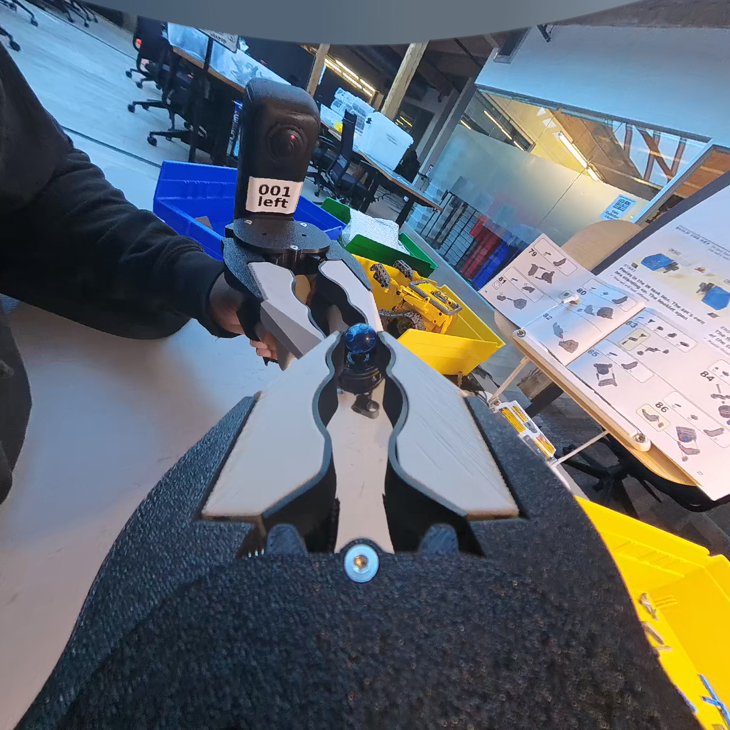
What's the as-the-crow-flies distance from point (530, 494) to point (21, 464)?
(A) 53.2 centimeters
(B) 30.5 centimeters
B
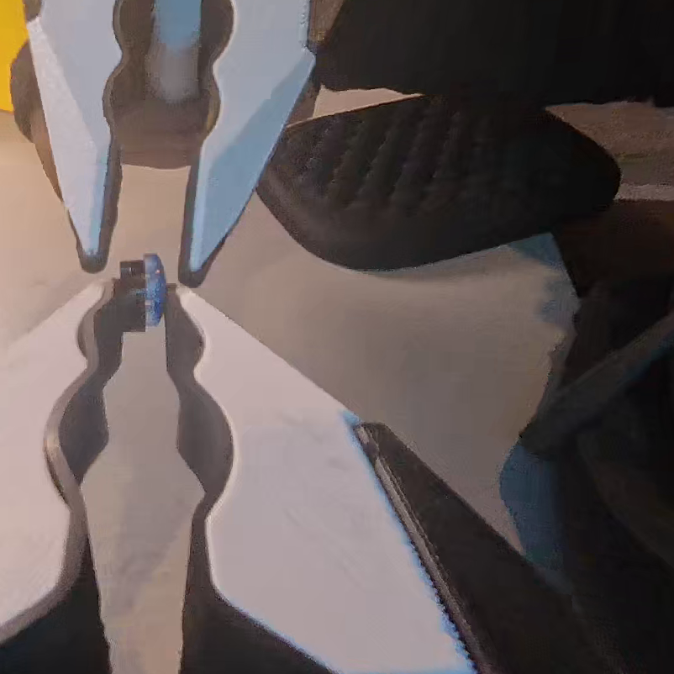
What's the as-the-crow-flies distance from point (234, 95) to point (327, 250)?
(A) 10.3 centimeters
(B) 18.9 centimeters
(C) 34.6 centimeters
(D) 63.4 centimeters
B
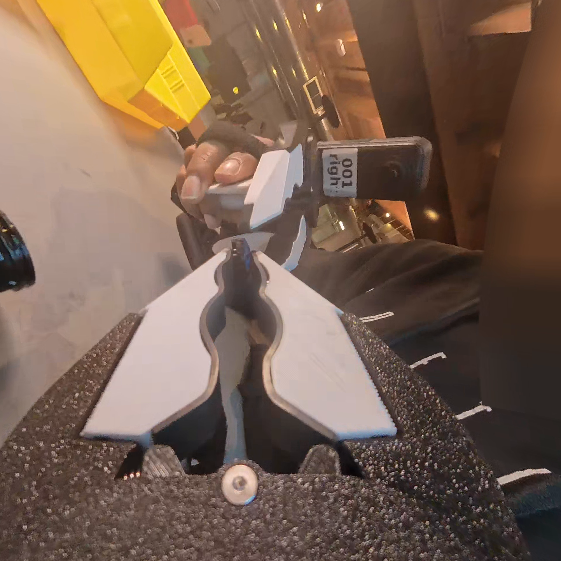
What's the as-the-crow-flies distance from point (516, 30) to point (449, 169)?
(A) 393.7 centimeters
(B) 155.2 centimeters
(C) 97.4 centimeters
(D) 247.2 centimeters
B
